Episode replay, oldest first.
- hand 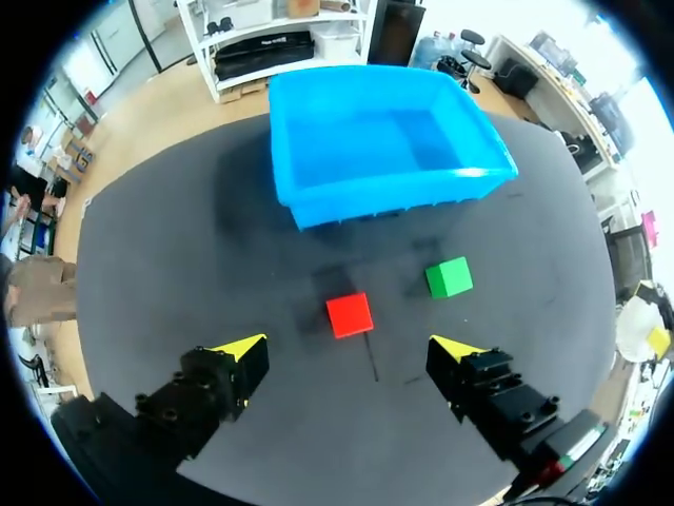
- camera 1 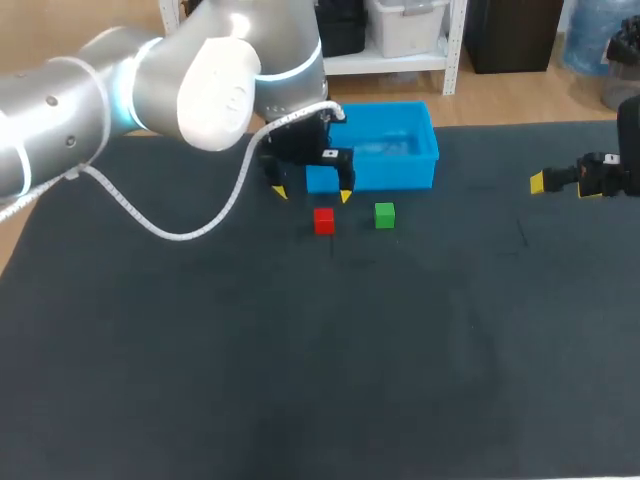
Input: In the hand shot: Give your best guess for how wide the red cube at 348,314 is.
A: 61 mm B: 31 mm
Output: B
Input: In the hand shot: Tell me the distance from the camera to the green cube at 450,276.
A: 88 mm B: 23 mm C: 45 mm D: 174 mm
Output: D
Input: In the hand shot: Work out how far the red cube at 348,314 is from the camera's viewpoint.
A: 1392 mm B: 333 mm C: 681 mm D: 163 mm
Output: D
